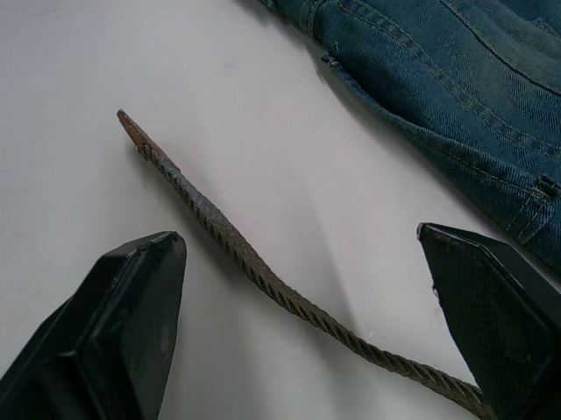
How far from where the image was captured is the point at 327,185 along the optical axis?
0.521 feet

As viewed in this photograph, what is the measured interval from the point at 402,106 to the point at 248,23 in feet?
0.357

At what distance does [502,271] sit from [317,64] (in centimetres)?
16.8

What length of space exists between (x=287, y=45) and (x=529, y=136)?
14.3 cm

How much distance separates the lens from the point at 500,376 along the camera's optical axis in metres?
0.066

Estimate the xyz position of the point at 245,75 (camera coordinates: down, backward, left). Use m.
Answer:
(-0.072, -0.190, 0.019)

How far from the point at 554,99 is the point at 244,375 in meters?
0.220

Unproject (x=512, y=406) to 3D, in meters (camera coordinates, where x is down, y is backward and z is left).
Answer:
(0.038, -0.063, -0.043)

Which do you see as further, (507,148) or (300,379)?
(507,148)

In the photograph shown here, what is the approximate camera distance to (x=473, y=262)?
72 millimetres

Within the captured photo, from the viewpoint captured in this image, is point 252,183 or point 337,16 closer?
point 252,183

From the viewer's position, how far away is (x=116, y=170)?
145mm

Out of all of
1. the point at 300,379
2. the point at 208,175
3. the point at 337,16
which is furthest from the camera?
the point at 337,16

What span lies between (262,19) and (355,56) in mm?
65

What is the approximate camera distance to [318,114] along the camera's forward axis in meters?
0.183

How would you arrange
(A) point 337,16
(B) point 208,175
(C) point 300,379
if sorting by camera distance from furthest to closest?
(A) point 337,16
(B) point 208,175
(C) point 300,379

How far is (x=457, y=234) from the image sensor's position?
0.263 ft

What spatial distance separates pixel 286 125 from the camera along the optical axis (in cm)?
17.4

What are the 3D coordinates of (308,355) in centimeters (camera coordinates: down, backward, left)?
(5.2, -11.7, -1.0)

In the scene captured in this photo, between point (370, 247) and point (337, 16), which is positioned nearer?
point (370, 247)

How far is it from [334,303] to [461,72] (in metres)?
0.156

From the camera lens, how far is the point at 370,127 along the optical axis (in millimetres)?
182

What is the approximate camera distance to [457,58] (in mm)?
197
